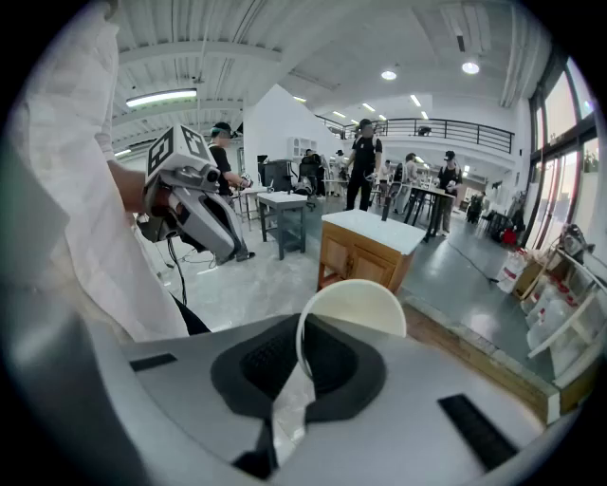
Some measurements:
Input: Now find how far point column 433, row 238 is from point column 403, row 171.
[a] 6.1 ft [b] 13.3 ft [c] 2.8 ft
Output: [a]
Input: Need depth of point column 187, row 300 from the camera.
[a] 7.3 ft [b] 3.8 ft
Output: [b]
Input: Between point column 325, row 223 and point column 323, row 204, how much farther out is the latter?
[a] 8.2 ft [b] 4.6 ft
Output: [a]
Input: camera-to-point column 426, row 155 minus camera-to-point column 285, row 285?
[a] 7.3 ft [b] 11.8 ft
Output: [a]
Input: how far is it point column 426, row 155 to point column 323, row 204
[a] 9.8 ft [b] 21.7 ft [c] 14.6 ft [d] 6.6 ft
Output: [c]
